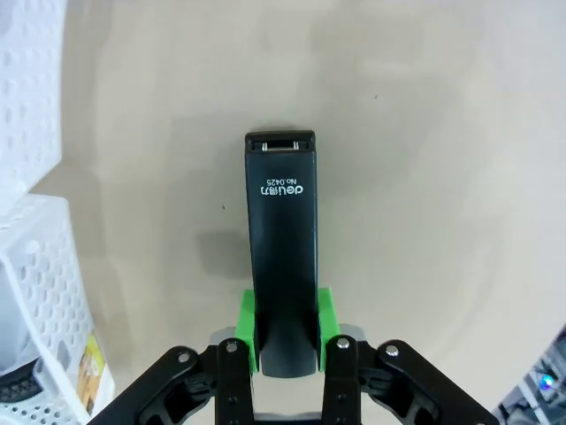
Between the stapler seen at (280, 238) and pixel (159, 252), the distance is 9.1 centimetres.
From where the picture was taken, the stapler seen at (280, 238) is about 13.0 centimetres away.
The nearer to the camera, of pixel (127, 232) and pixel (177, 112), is pixel (177, 112).
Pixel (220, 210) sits 17.3 centimetres from the camera.
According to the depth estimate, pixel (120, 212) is 16.8 centimetres from the camera.
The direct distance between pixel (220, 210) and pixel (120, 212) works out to 6.0 centimetres.
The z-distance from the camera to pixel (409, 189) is 17.3 centimetres.
